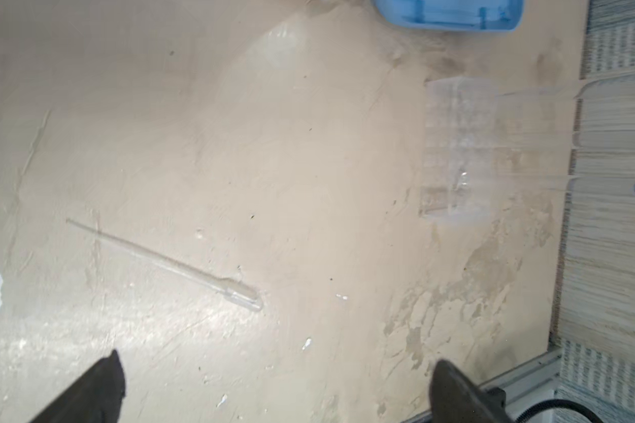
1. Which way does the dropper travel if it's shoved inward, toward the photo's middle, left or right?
right
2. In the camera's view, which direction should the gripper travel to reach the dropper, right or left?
left
